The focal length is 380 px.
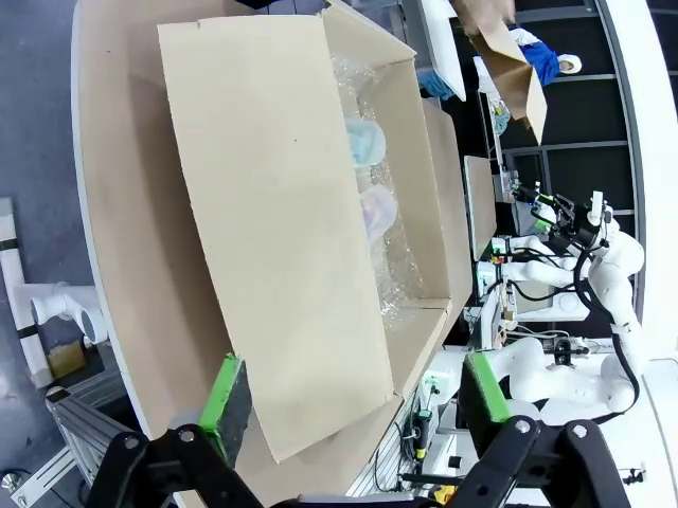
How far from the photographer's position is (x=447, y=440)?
52.38 inches

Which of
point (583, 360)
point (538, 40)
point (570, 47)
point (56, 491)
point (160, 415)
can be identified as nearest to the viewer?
point (160, 415)

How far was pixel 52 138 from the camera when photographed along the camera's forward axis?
79.4cm

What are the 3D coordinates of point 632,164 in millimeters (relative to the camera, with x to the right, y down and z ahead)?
(3449, -1118, 3462)

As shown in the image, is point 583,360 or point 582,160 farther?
point 582,160

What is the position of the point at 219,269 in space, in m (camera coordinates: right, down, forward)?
(-0.074, 0.006, 0.230)

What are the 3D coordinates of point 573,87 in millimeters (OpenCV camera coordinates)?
(2824, -2075, 3678)

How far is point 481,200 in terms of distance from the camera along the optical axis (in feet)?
7.74

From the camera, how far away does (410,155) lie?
52.2cm

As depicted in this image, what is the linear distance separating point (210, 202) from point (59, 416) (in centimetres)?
83.1

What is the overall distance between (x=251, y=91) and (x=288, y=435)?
0.25 metres

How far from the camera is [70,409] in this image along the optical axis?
0.66 meters

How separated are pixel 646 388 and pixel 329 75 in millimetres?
4939

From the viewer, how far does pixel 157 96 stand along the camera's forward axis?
24.4 cm

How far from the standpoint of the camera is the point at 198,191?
0.710ft

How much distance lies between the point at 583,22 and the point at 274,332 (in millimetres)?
5190

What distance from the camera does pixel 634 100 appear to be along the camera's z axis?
3196mm

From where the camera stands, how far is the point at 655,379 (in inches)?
131.48

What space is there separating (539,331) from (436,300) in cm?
495.1

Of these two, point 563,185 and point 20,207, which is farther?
point 563,185

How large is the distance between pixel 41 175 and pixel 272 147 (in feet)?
2.99

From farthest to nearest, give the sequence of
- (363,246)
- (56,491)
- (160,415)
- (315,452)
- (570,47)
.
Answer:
(570,47) → (56,491) → (315,452) → (363,246) → (160,415)

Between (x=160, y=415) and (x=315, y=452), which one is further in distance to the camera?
(x=315, y=452)
